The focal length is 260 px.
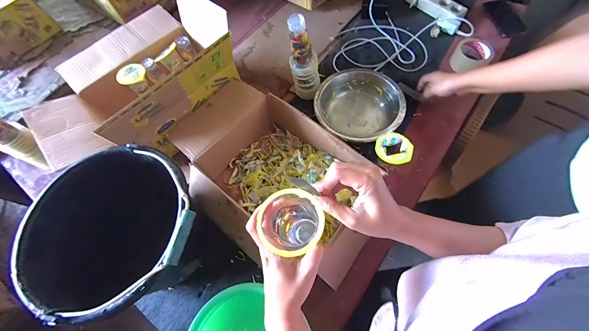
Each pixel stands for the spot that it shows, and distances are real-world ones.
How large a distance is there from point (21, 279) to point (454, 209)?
0.97m

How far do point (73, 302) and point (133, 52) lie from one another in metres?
0.63

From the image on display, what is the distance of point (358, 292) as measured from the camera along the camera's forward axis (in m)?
0.58

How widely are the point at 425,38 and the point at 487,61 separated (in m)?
0.19

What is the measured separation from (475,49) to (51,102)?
3.798 feet

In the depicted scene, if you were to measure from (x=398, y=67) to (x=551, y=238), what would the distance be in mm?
681

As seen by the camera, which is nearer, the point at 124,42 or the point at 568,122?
the point at 124,42

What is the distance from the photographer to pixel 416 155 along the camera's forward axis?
686 mm

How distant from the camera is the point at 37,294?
1.260 feet

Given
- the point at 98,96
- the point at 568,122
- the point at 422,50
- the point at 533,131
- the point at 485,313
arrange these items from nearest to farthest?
the point at 485,313, the point at 98,96, the point at 422,50, the point at 568,122, the point at 533,131

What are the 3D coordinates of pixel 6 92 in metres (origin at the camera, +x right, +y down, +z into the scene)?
(-0.904, -0.228, 0.816)

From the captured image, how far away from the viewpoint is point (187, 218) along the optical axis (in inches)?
14.86

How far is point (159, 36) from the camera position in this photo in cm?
73.7

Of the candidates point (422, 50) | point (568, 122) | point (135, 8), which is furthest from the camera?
point (568, 122)

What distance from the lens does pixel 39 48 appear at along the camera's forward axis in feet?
2.91

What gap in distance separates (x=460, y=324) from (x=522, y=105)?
1178 millimetres

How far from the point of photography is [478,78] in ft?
1.85

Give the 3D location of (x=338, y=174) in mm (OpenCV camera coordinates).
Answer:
(47, 9, 275)

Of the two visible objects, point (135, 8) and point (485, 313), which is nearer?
point (485, 313)

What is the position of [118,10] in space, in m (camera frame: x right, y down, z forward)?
(-0.573, -0.505, 0.848)

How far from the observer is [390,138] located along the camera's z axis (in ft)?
1.87

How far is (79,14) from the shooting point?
959mm
